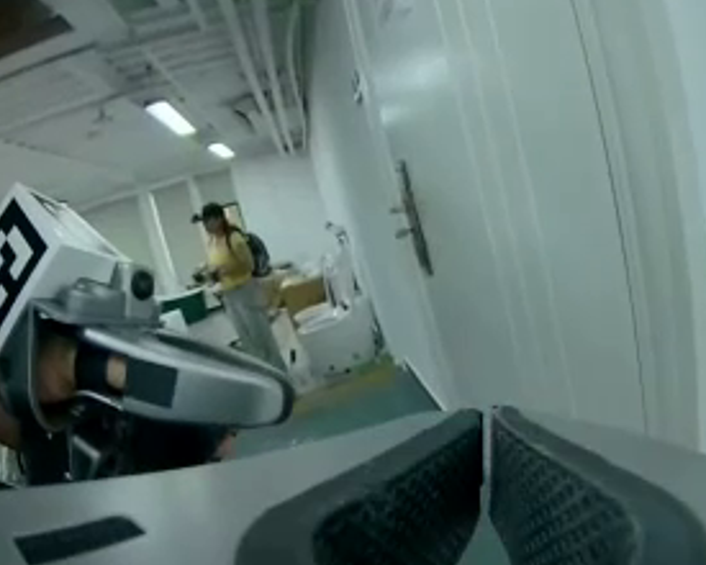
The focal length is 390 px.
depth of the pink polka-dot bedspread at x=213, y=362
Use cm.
not visible
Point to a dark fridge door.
not in this picture
Determine whether the spot at pixel x=278, y=188 is located at a distance greater than 1000 cm from the camera. Reply YES or NO.
NO
I need the actual distance from the spot at pixel x=658, y=281 to the spot at pixel x=501, y=399, not the on-screen one. Use cm.
71.2
Point to a white door.
x=455, y=134
